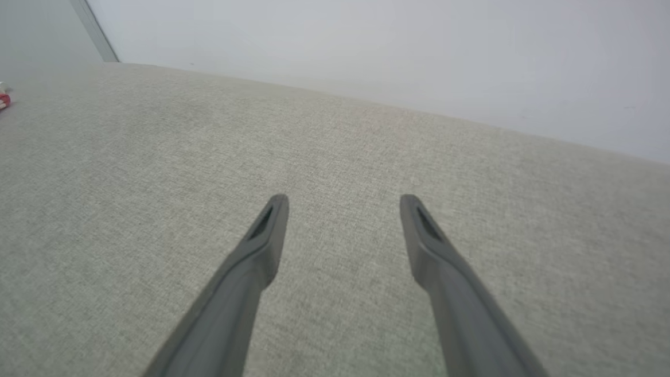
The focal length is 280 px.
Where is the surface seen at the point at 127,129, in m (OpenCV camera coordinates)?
(-0.192, -0.055, 0.257)

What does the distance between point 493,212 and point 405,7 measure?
316 millimetres

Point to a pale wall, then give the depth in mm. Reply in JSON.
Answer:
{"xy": [409, 45], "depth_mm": 387}

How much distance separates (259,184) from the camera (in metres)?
0.194

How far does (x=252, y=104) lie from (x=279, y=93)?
42 millimetres

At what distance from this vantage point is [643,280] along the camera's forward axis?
13.4 centimetres

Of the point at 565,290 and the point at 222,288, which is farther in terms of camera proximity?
the point at 565,290

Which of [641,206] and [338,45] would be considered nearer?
[641,206]

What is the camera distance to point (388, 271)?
143 millimetres

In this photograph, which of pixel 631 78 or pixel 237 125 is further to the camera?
pixel 631 78

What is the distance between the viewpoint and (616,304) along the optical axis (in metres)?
0.125

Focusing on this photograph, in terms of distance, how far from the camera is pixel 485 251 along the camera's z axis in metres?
0.149

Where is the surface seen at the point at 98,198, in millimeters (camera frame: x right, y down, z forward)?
(-163, 7, 191)

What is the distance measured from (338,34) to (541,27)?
0.263m

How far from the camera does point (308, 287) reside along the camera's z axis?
13.9cm

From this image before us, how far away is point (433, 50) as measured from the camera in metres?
0.377

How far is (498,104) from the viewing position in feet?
1.257

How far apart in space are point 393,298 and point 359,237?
3.8 cm
